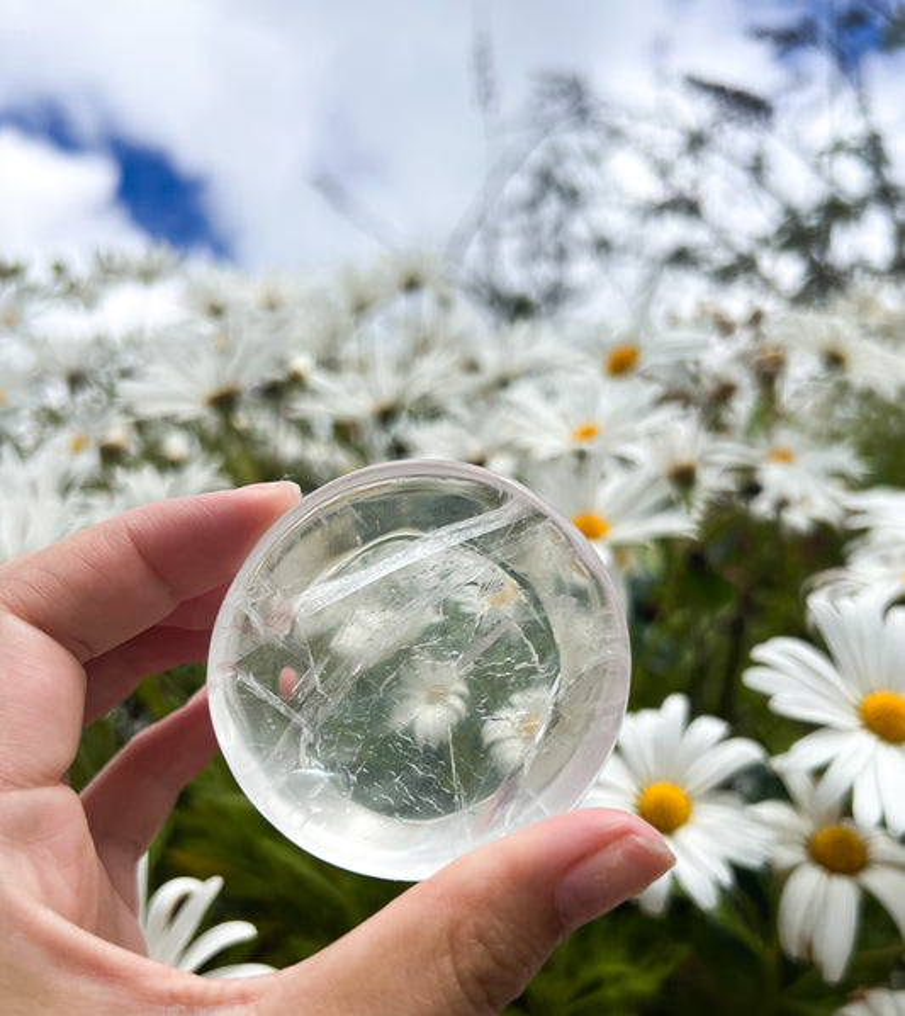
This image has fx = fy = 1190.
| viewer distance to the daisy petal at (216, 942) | 12.3 inches |
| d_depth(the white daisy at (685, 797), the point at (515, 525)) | 2.3 inches |
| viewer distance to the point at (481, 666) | 10.5 inches |
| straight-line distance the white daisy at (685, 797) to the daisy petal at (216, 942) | 5.2 inches |
